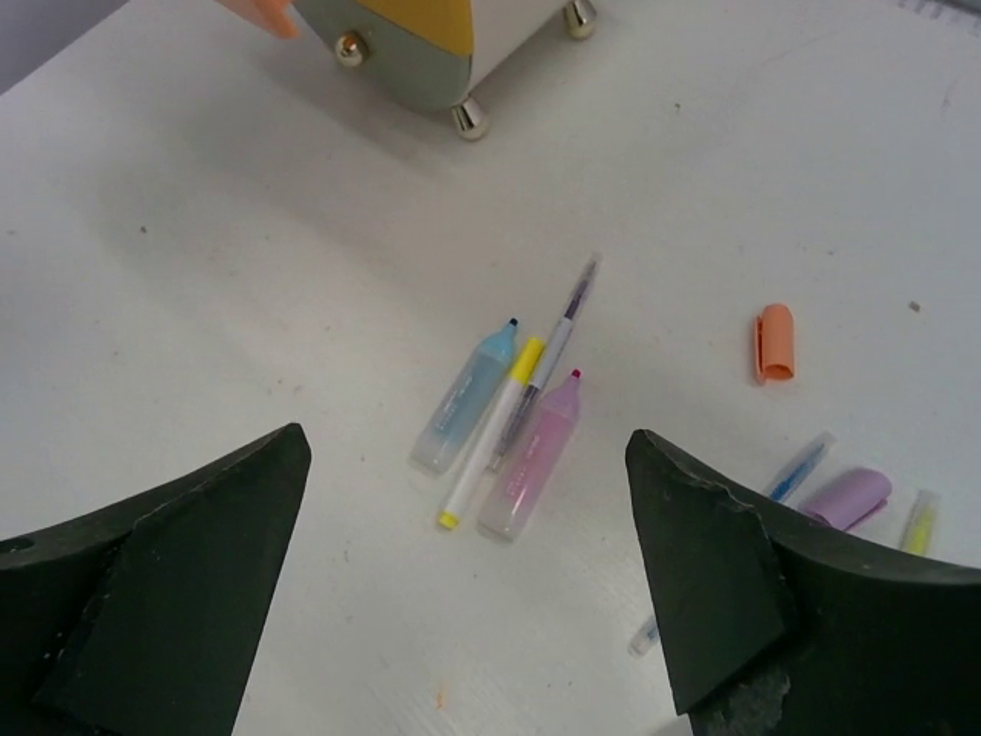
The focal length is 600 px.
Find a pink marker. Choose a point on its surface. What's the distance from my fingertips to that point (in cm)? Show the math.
Where the fingertips would meet: at (465, 444), depth: about 14.9 cm
Pink marker: at (506, 512), depth: about 32.4 cm
Forward = object depth - fingertip depth = 32.4 - 14.9 = 17.5 cm
Right of the fingertips: about 1.5 cm
Down from the fingertips: about 5.6 cm
Distance = sqrt(forward^2 + right^2 + down^2) = sqrt(17.5^2 + 1.5^2 + 5.6^2) = 18.4 cm
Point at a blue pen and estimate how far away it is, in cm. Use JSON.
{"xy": [794, 474], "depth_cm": 31.8}
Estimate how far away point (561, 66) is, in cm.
46.1
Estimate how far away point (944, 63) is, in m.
0.411
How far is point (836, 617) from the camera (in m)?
0.061
